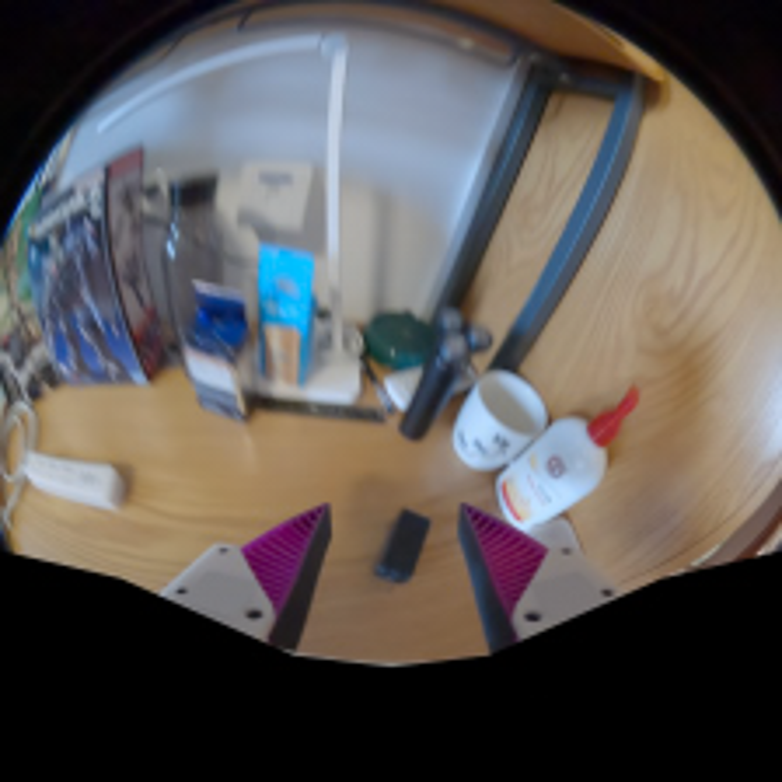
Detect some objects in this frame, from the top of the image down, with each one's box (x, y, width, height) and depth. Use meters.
white desk lamp: [98, 35, 262, 370], 0.380 m
black mini tripod: [398, 307, 94, 133], 0.259 m
green round container: [363, 311, 73, 59], 0.444 m
white mug: [454, 370, 94, 101], 0.339 m
white glue bottle: [496, 388, 143, 143], 0.249 m
small black box: [374, 510, 55, 73], 0.232 m

